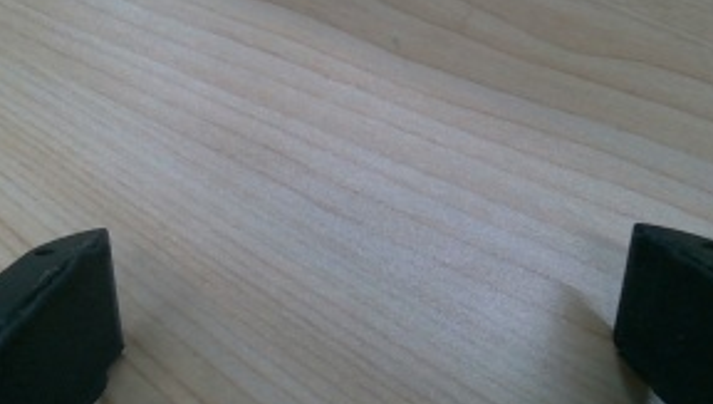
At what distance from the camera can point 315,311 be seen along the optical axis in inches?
4.07

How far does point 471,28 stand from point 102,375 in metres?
0.11

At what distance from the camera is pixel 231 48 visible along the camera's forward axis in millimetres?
131

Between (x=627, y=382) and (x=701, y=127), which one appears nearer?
(x=627, y=382)

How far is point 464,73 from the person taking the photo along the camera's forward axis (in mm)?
132

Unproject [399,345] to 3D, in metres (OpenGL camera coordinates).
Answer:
(0.008, -0.027, -0.101)

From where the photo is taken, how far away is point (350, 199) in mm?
115

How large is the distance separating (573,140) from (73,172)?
11.1 cm

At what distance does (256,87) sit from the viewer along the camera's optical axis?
0.414 ft

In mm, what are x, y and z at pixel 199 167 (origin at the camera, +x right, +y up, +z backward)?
(-34, 8, -116)

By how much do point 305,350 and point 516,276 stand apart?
44mm

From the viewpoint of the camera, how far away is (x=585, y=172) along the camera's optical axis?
121 millimetres

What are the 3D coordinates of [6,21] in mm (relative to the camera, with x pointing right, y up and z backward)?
(-89, 46, -131)

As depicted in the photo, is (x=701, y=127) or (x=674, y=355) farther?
(x=701, y=127)

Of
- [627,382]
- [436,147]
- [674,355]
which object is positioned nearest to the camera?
[674,355]

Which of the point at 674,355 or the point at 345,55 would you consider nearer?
the point at 674,355

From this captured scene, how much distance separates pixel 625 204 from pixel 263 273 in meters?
0.08

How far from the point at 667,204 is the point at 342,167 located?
69 mm

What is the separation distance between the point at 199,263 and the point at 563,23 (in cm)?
10.8

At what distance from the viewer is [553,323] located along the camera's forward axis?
105 mm

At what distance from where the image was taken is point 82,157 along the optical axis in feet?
0.38

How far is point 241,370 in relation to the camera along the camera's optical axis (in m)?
0.10

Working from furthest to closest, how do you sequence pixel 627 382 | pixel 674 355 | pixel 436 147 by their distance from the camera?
pixel 436 147, pixel 627 382, pixel 674 355
